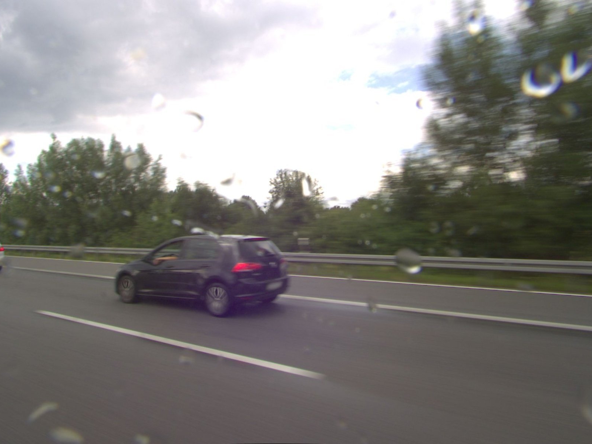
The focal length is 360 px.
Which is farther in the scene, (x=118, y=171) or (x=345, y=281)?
(x=118, y=171)

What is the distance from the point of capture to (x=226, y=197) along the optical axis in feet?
74.4

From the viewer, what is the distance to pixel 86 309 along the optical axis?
7.09 m

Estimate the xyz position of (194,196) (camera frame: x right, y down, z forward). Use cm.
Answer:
(-589, -142, 2076)

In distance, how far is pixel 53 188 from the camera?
26.2 m

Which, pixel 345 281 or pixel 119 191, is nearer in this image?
pixel 345 281

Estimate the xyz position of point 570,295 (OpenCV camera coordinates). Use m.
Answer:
(6.51, 1.67, 9.03)

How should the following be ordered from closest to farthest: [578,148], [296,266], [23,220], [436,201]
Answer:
1. [296,266]
2. [578,148]
3. [436,201]
4. [23,220]

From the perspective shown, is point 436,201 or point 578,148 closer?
point 578,148

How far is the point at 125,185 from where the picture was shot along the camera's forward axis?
27.4 metres

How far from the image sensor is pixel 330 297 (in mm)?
8476

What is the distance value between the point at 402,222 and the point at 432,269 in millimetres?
2933

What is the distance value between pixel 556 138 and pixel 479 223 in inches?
122

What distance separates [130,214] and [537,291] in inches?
1058

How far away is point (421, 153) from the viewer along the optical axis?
16.5 m

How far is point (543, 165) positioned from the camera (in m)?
10.5

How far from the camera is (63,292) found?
9.06 metres

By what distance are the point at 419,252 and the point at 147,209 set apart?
23.1m

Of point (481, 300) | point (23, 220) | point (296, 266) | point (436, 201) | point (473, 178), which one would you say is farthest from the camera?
point (23, 220)

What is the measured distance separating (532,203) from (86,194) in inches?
1050

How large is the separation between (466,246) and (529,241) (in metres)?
2.71

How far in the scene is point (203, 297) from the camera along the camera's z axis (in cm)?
654

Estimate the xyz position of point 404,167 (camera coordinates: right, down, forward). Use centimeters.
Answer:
(482, -235, 1663)
